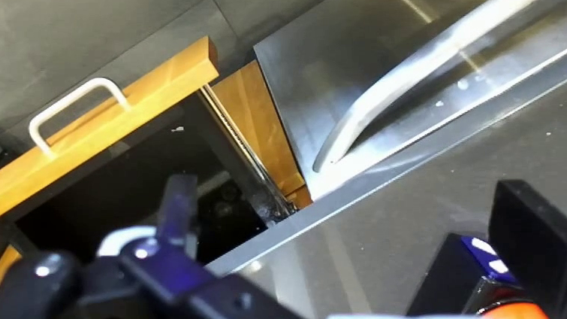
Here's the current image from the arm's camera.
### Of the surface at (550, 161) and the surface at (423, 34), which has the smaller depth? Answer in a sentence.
Out of the surface at (550, 161) and the surface at (423, 34), closest to the camera is the surface at (550, 161).

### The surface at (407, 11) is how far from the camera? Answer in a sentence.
The surface at (407, 11) has a depth from the camera of 844 millimeters.

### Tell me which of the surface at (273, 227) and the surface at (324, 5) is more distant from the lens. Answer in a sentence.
Ranking the surface at (273, 227) and the surface at (324, 5) by depth, the farther comes out as the surface at (324, 5).

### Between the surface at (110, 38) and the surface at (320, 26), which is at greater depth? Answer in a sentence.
Of the two, the surface at (110, 38) and the surface at (320, 26), the farther is the surface at (110, 38).

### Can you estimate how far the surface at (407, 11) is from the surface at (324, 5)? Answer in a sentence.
The straight-line distance between the surface at (324, 5) and the surface at (407, 11) is 350 millimeters.

